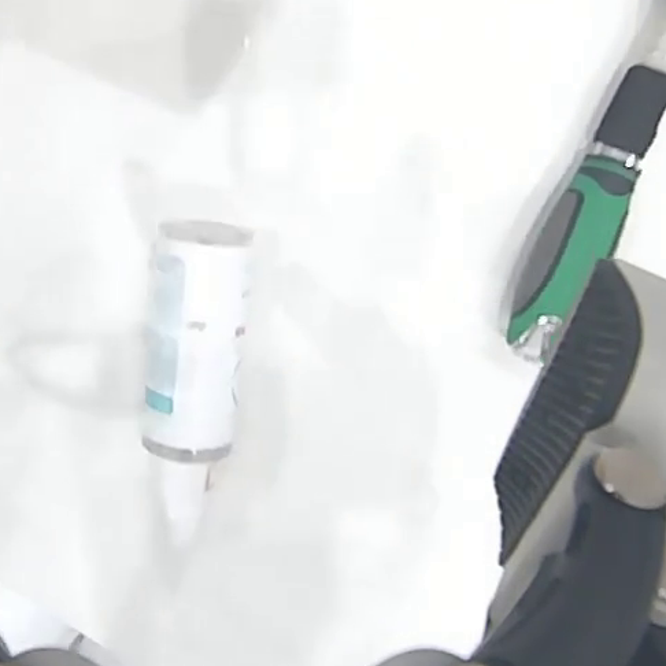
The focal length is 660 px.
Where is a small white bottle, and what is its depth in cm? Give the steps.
Location: (199, 265)
Endpoints: (145, 337), (240, 345)
Span in the image = √((240 − 145)² + (345 − 337)²) = 95 px
Real span ≈ 4.0 cm
Depth = focal length × real span ÷ span in the image = 660 × 4.0 ÷ 95 = 27.8 cm
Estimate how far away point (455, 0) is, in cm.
26.7
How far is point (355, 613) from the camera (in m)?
0.309
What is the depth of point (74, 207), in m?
0.293
